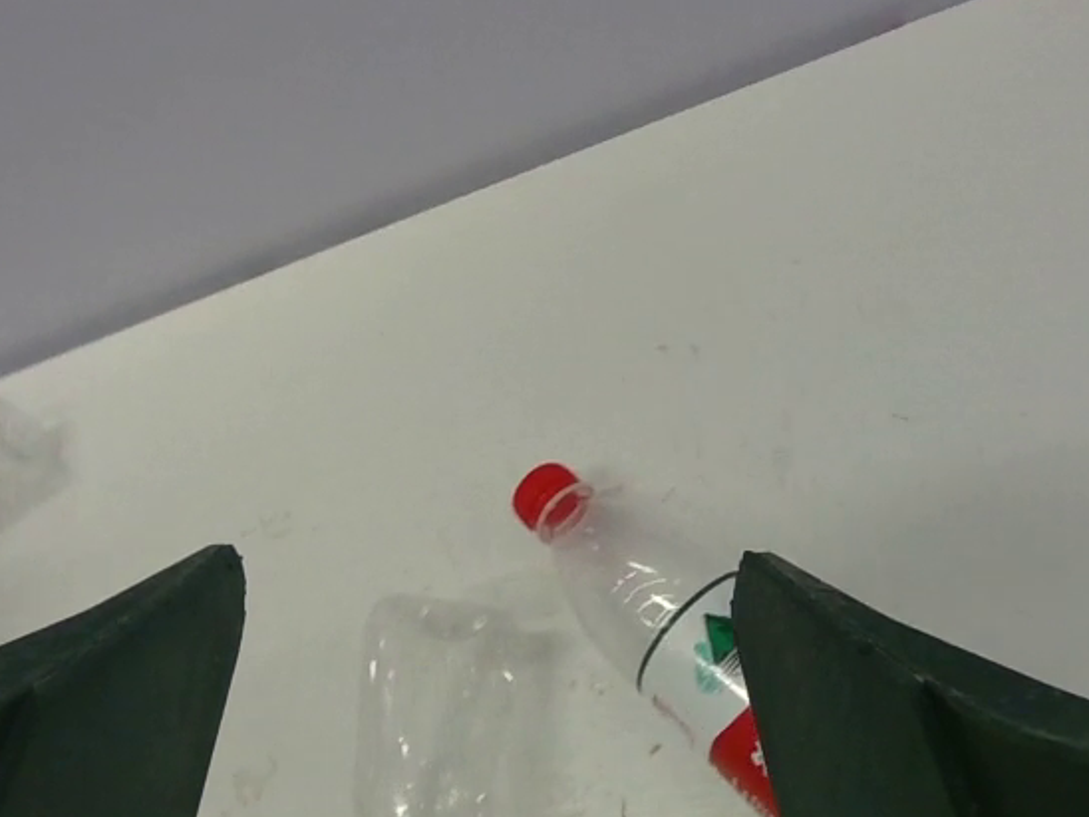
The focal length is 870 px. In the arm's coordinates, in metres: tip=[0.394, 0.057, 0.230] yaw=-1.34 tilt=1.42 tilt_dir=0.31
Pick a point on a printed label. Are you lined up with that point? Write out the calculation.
Printed label: pixel (694, 676)
Going straight down, the gripper lands at: (720, 758)
Gap right in the image ≈ -0.004 m
Gap up in the image ≈ 0.027 m
Image right, in the arm's axes = (cos(yaw), sin(yaw)) = (cos(-1.34), sin(-1.34)) = (0.229, -0.973)
Image up, in the arm's axes = (-sin(yaw), cos(yaw)) = (0.973, 0.229)
Move = gap right * image right + gap up * image up = -0.004 * (0.229, -0.973) + 0.027 * (0.973, 0.229) = (0.025, 0.010) m
Goal = tip + move = (0.394, 0.057) + (0.025, 0.010) = (0.419, 0.067) m
Length of the move = sqrt(0.025^2 + 0.010^2) = 0.027 m
Lined up (within 0.02 m)? 0.027 >= 0.02, so no
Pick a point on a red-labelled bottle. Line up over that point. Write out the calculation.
Red-labelled bottle: pixel (648, 587)
Going straight down, the gripper lands at: (720, 758)
Gap right in the image ≈ -0.024 m
Gap up in the image ≈ 0.072 m
Image right, in the arm's axes = (cos(yaw), sin(yaw)) = (cos(-1.34), sin(-1.34)) = (0.229, -0.973)
Image up, in the arm's axes = (-sin(yaw), cos(yaw)) = (0.973, 0.229)
Move = gap right * image right + gap up * image up = -0.024 * (0.229, -0.973) + 0.072 * (0.973, 0.229) = (0.065, 0.040) m
Goal = tip + move = (0.394, 0.057) + (0.065, 0.040) = (0.459, 0.097) m
Length of the move = sqrt(0.065^2 + 0.040^2) = 0.076 m
Lined up to begin with (within 0.02 m)? 0.076 >= 0.02, so no
